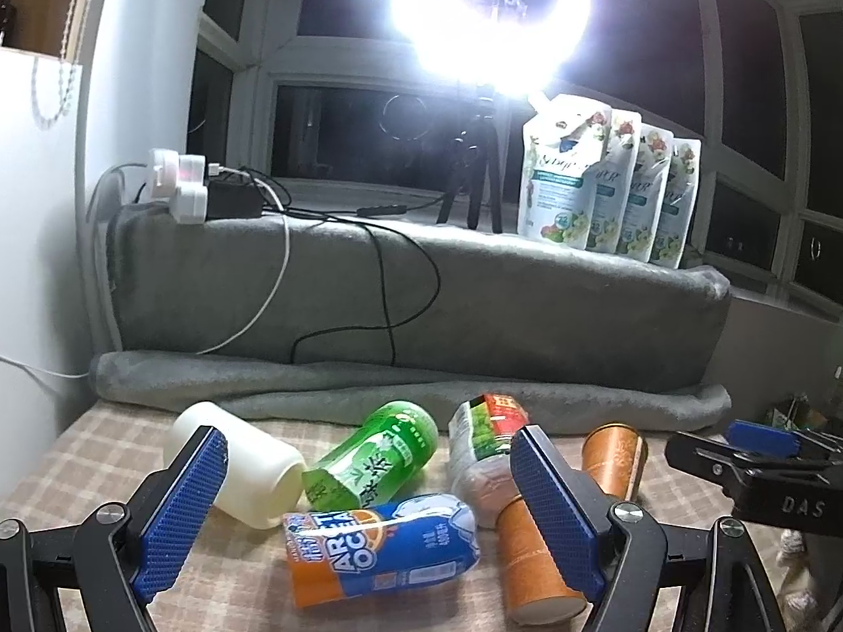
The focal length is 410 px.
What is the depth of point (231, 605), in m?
0.205
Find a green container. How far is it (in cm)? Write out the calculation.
Location: (396, 441)
Edge pixels: (350, 436), (397, 491)
Size in pixels = √((397 − 350)² + (491 − 436)²) = 72 px
Actual size ≈ 5.6 cm
Depth = focal length × actual size ÷ size in pixels = 410 × 5.6 ÷ 72 = 31.9 cm
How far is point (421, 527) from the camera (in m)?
0.223
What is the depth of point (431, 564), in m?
0.213
